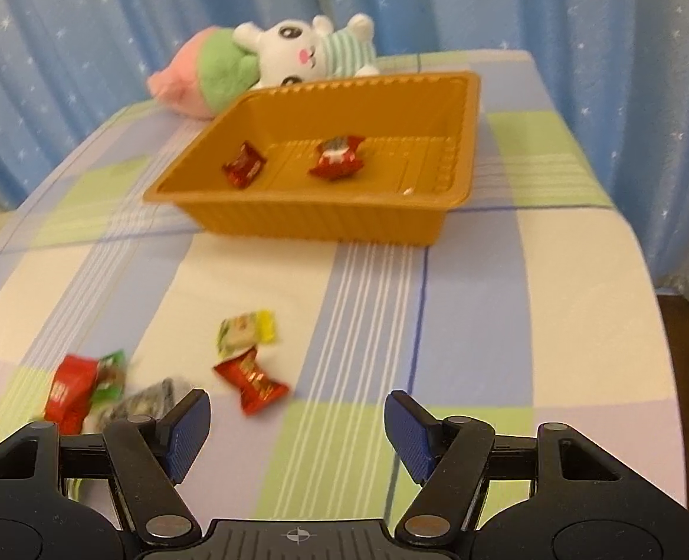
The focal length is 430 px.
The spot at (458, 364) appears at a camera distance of 27 centimetres.
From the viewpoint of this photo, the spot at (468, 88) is 37 centimetres away.
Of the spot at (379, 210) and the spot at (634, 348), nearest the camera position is the spot at (634, 348).
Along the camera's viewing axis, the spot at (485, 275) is 31 centimetres out.
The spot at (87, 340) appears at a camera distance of 35 centimetres.
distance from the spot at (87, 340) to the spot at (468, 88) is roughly 42 centimetres
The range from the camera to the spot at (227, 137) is 45 centimetres.
